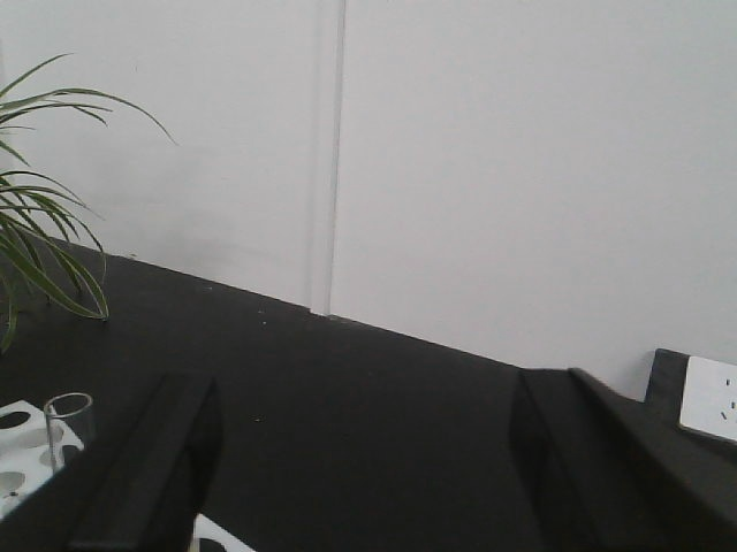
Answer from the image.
Tell me which of the spot at pixel <21, 175> and the spot at pixel <473, 524> sits nearer to the lens. Tell me briefly.
Answer: Pretty sure it's the spot at pixel <473, 524>.
how about the spot at pixel <141, 311>, is it farther than 35 cm from the camera
Answer: yes
Guess how far the spot at pixel <310, 25> is from the lens. Use centimeters. Tell me briefly.
Answer: 75.5 cm or so.
I'm wondering how far the spot at pixel <473, 524> is from the spot at pixel <21, 175>. Use centimeters. Tell me briefly.
Answer: My estimate is 106.0 cm.
depth of the spot at pixel <13, 511>
Use centimeters. Tell me briefly.
Answer: 7.5 cm.
